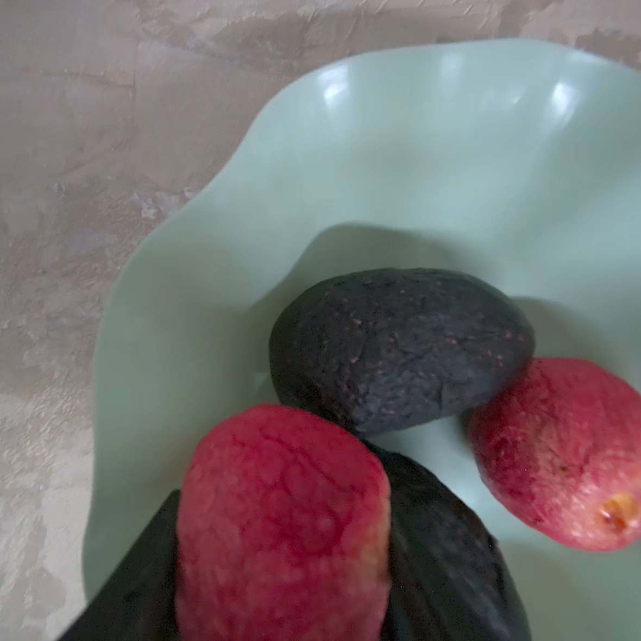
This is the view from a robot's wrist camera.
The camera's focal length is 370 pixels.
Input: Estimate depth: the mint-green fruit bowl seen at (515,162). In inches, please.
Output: Roughly 4.9 in.
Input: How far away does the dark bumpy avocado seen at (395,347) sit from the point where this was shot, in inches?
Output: Roughly 4.4 in.
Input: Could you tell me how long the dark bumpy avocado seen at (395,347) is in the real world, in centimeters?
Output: Roughly 8.7 cm.
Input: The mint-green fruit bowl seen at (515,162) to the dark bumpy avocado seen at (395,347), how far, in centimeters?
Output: Roughly 7.5 cm.
